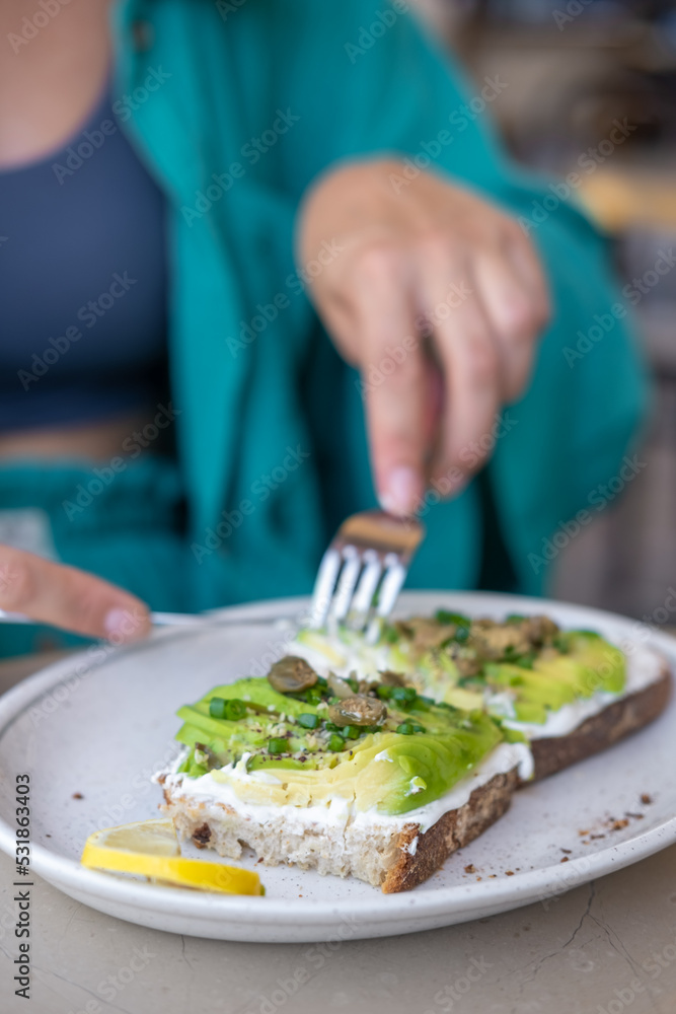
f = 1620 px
I'd like the distance from the camera to the fork at (364, 570).
a. 25.6 inches b. 12.3 inches c. 5.9 inches d. 53.2 inches
a. 25.6 inches
The avocado toast at (338, 775) and pixel (366, 556): which one is nearer to the camera?
a. pixel (366, 556) b. the avocado toast at (338, 775)
b. the avocado toast at (338, 775)
Give the range difference of pixel (497, 638) relative to the toasted bread slice at (343, 843).
a. 5.6 inches b. 7.9 inches c. 2.9 inches d. 4.0 inches
d. 4.0 inches
